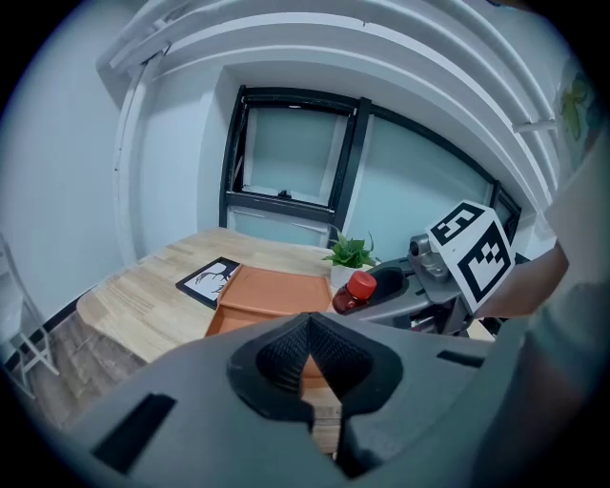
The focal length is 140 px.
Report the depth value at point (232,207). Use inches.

43.3 in

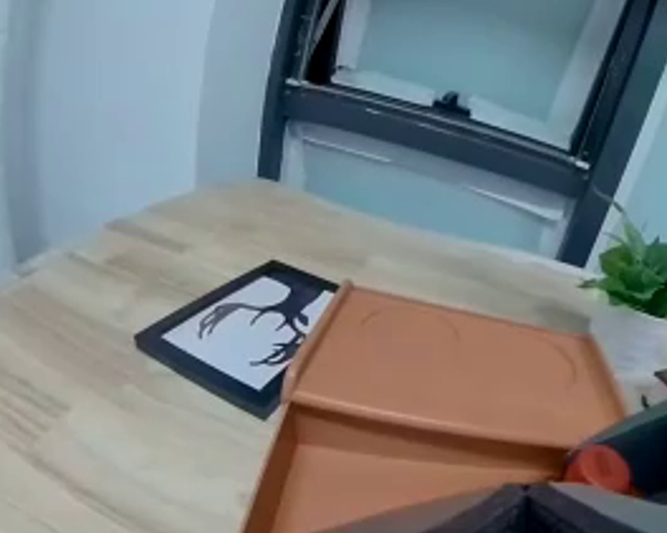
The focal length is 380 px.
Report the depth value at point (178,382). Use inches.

13.5 in

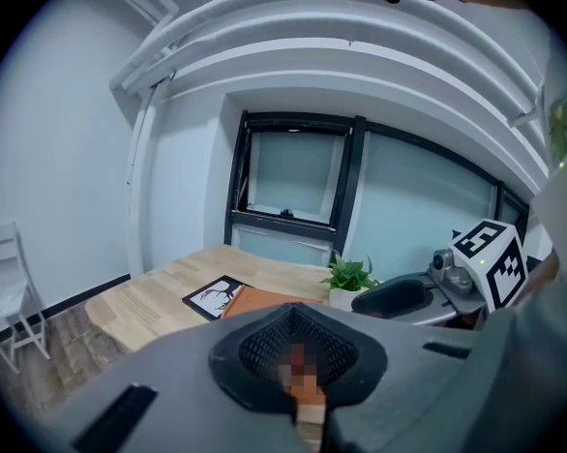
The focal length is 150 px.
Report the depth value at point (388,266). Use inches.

40.5 in

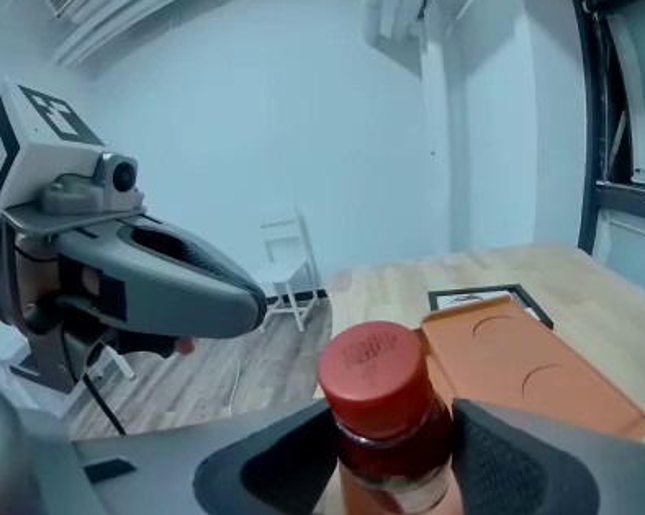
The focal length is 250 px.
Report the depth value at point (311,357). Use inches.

60.5 in

